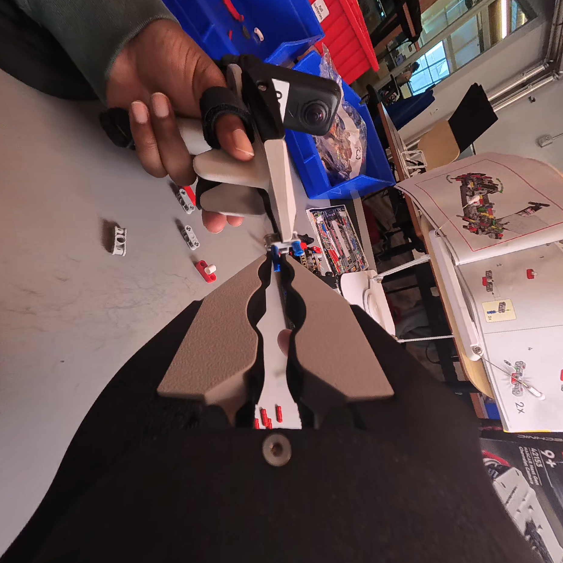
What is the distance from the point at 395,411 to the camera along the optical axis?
61 mm

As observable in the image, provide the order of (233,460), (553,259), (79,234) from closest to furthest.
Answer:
(233,460), (79,234), (553,259)

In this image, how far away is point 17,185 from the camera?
0.153 metres

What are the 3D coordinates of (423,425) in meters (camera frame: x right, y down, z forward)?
(0.033, 0.034, 0.058)

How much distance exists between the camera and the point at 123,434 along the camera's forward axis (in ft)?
0.181

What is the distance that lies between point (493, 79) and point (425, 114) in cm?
93.0

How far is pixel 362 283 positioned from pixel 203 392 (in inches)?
19.69

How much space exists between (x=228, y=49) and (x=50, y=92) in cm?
21.4

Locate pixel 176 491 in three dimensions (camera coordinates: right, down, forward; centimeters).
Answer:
(-1.9, 3.8, 4.4)

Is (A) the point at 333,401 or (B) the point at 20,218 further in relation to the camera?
(B) the point at 20,218

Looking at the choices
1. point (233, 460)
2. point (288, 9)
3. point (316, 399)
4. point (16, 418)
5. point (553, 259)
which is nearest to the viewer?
point (233, 460)

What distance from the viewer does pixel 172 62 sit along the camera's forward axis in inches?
5.95

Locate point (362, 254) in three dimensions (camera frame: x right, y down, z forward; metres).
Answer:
(0.197, -0.065, 0.592)

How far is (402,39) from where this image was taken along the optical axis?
412.8 cm

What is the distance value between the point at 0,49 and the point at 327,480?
28.9cm

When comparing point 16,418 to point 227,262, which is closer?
point 16,418

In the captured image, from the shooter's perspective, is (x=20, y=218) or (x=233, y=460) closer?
(x=233, y=460)

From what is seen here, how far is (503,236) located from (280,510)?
1.611 feet

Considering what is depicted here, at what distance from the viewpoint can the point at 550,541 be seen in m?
0.325

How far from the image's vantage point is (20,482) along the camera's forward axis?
0.404 ft

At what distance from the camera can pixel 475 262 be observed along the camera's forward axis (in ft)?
1.274

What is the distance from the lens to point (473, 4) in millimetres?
4069

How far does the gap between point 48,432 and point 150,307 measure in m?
0.090
